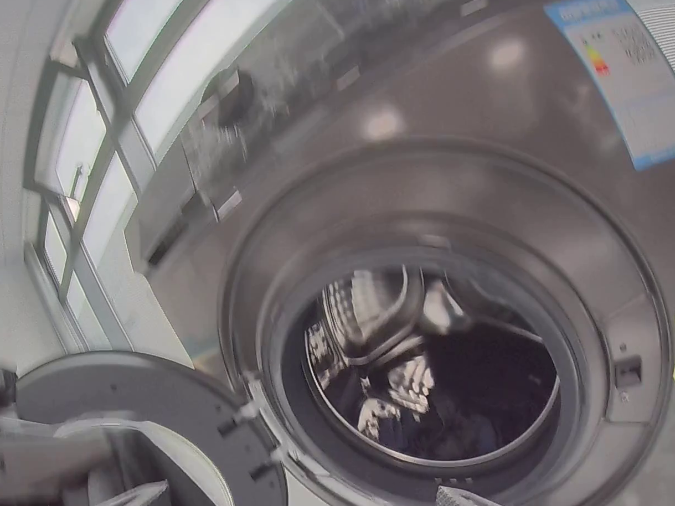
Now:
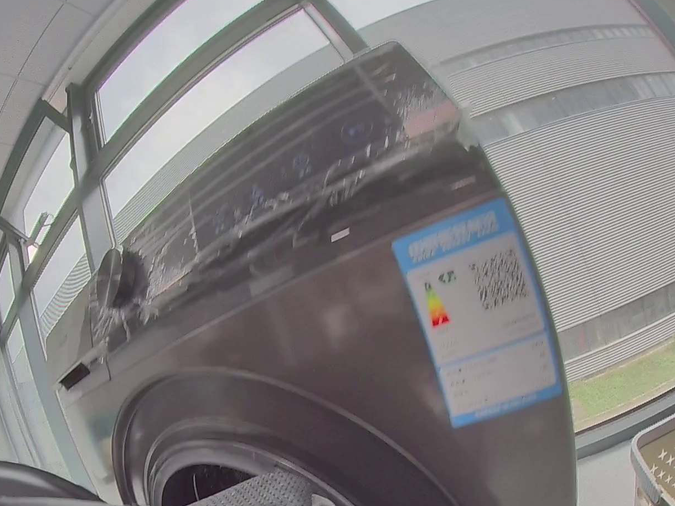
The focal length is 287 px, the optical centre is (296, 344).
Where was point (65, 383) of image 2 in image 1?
[153, 259]
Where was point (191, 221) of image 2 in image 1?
[323, 12]
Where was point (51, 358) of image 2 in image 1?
[134, 239]
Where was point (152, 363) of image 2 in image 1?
[281, 171]
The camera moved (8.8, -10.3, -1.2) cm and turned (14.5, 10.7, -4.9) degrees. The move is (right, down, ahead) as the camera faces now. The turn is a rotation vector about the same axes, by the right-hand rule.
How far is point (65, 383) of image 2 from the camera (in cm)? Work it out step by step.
Match in image 1: (153, 259)
Lens distortion: too large to triangulate
Estimated depth ≈ 35.1 cm
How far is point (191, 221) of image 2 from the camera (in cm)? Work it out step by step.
Match in image 1: (323, 12)
Lens distortion: too large to triangulate
Estimated depth ≈ 19.8 cm
